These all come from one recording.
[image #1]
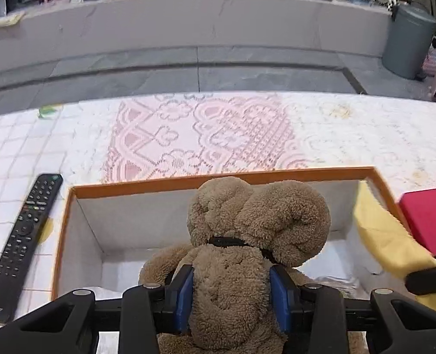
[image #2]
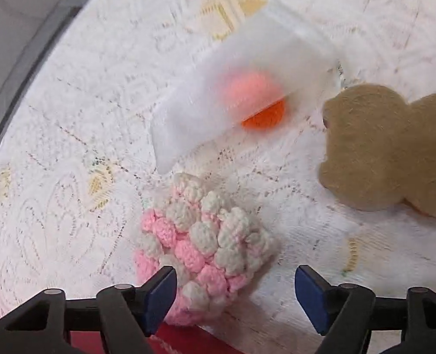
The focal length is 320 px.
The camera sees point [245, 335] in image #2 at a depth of 7.3 in.
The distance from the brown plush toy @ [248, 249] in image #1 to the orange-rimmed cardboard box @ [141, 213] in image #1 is 7.0 in.
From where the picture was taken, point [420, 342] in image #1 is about 2.2 in away.
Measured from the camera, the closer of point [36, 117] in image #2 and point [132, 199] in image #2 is point [132, 199] in image #2.
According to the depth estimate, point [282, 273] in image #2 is 7.2 in from the camera.
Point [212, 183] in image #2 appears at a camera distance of 8.5 in.
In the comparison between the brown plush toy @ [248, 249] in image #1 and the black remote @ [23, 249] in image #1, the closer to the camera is the brown plush toy.
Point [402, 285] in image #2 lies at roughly 6.3 in from the camera.
